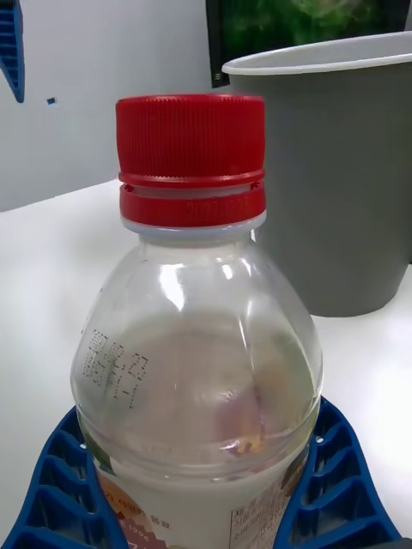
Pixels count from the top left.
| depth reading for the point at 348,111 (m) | 0.22 |
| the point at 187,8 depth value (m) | 1.38 |
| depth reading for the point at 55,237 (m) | 0.59 |
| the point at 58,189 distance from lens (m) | 1.50 |
